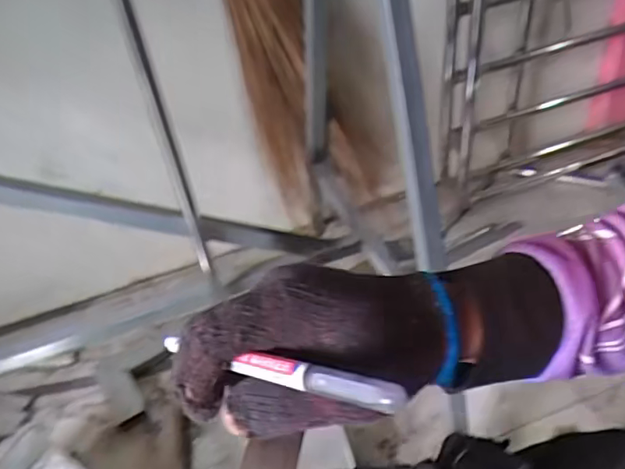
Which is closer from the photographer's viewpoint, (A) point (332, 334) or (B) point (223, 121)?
(A) point (332, 334)

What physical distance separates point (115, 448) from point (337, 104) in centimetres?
76.4

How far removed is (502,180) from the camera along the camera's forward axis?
1268mm

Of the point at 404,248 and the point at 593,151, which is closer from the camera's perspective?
the point at 404,248

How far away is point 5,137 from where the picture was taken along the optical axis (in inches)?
36.96

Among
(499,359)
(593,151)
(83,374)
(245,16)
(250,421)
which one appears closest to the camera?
(250,421)

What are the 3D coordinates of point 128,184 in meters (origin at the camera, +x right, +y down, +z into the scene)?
(-0.340, -0.093, 1.037)

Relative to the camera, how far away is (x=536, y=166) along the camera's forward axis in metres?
1.276

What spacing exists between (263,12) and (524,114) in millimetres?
609

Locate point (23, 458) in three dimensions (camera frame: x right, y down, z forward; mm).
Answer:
(-421, 327, 818)

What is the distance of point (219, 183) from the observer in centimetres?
113.1

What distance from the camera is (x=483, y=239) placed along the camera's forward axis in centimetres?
115.0

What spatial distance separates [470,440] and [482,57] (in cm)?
93.9

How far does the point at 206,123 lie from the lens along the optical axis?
1.039 meters

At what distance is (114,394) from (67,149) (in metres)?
0.433

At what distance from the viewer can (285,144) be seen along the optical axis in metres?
1.093

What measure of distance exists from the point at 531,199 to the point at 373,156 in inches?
14.16

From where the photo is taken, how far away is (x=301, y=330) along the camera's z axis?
25.8cm

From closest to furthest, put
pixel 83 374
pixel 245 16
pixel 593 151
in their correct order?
pixel 245 16
pixel 83 374
pixel 593 151

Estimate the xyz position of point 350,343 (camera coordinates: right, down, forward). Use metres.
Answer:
(0.017, 0.049, 0.253)

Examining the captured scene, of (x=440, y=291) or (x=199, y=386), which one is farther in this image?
(x=440, y=291)

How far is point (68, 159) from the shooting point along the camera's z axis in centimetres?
99.1

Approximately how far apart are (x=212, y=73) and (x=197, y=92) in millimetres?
45
